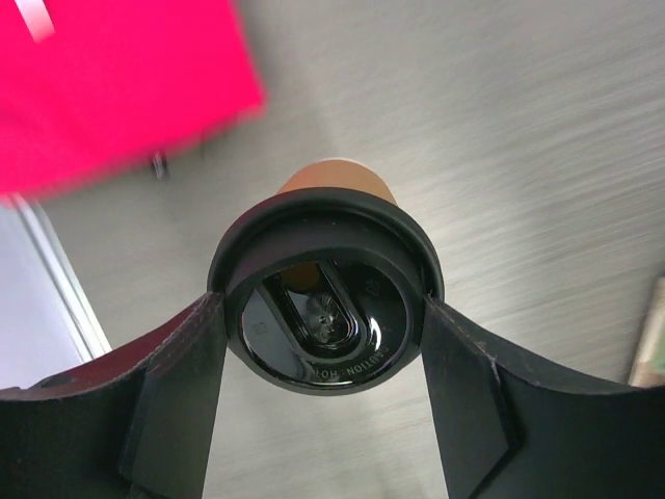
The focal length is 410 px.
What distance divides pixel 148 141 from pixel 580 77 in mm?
362

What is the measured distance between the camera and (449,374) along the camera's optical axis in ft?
0.340

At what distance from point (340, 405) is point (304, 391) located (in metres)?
0.287

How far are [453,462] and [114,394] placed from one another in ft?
0.262

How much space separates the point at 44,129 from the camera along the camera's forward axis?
1.026ft

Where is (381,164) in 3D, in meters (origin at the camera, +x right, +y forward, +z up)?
(0.043, 0.366, 0.078)

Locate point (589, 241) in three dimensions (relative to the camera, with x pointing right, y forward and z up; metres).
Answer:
(0.242, 0.381, 0.010)

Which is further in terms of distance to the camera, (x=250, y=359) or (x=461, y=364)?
(x=250, y=359)

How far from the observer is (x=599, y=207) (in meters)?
0.373

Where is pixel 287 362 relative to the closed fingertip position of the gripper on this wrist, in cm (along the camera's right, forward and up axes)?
(-1.4, 0.6, -2.4)

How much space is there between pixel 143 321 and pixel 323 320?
320 mm

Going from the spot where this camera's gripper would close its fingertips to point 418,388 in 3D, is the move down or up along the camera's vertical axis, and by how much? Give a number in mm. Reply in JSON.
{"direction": "down", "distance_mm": 123}

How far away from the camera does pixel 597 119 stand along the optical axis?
1.162 ft

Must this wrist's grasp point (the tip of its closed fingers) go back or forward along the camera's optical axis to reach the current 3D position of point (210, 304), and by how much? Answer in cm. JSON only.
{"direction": "back", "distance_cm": 2.3}

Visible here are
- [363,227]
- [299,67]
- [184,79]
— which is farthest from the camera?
[299,67]

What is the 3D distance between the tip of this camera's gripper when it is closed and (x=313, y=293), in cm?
0.6

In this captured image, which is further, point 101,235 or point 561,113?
point 101,235

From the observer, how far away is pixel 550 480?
0.063 m

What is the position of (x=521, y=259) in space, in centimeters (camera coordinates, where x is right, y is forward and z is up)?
(17.8, 38.6, -0.7)

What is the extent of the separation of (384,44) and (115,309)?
13.93 inches

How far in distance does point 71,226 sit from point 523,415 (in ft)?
1.396

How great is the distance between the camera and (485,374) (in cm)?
8.0

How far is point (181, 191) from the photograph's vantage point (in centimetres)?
37.4

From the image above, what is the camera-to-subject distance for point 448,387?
0.105 metres

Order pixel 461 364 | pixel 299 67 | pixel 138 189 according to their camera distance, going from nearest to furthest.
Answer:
1. pixel 461 364
2. pixel 299 67
3. pixel 138 189

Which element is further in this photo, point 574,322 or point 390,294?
point 574,322

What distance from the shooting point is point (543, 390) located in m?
0.060
